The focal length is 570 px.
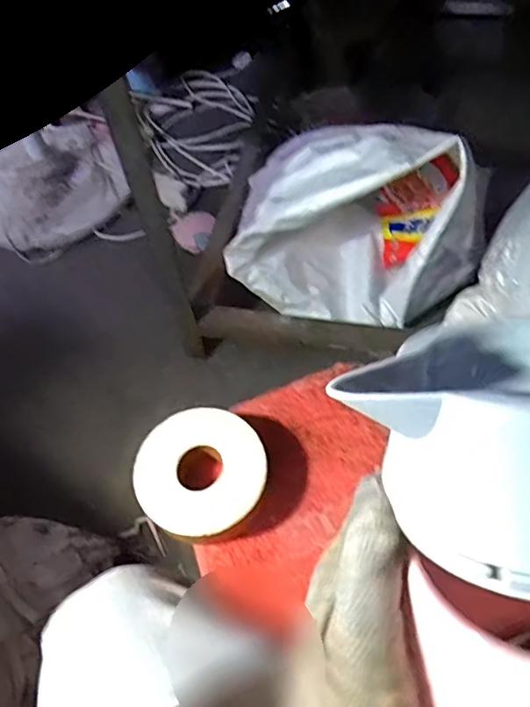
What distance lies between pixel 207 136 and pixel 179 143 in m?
0.067

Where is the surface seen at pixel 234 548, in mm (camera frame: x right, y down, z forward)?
(-23, 149, 431)

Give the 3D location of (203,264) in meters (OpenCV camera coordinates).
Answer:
(-0.117, -0.169, 1.074)

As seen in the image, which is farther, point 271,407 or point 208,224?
point 208,224

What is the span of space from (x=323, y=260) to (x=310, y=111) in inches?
19.15

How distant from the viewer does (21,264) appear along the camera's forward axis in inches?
47.53

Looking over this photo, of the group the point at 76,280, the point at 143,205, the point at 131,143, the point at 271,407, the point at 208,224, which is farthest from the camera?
the point at 76,280

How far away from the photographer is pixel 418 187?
0.939 metres

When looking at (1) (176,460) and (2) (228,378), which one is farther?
(2) (228,378)

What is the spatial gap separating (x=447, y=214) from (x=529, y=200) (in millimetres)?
223

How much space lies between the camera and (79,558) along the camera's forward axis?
815 mm

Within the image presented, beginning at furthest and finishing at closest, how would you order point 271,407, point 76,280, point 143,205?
point 76,280
point 143,205
point 271,407

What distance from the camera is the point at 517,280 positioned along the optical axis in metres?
0.532

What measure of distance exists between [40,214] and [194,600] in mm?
1005

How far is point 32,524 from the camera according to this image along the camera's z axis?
2.760ft

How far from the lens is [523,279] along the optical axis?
0.529 metres

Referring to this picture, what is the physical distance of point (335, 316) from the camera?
95.6 centimetres

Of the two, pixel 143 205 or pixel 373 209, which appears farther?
pixel 373 209

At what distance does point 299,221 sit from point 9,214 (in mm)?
705

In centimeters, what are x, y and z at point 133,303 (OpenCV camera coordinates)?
(-28.6, -11.0, 123.4)

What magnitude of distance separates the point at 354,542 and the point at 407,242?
81.2 centimetres

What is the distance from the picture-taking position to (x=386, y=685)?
0.194 m

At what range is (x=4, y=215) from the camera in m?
1.183
